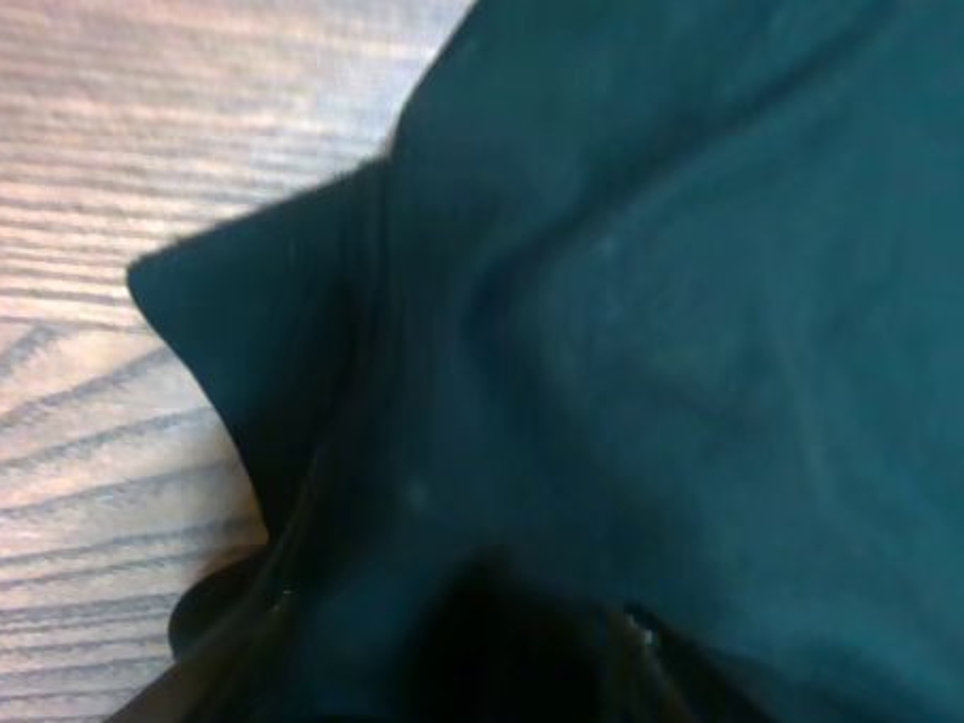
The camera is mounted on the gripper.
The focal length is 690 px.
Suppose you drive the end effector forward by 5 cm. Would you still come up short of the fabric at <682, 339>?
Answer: yes
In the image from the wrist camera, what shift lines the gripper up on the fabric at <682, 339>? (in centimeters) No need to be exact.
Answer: right: 6 cm, up: 1 cm
